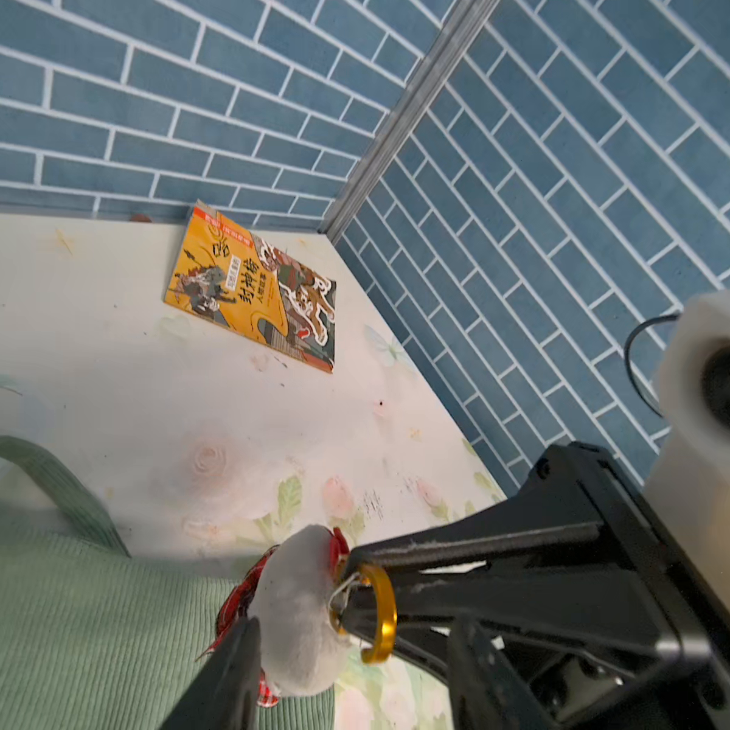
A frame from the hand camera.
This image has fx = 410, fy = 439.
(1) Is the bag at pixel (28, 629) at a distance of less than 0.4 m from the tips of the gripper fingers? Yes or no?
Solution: yes
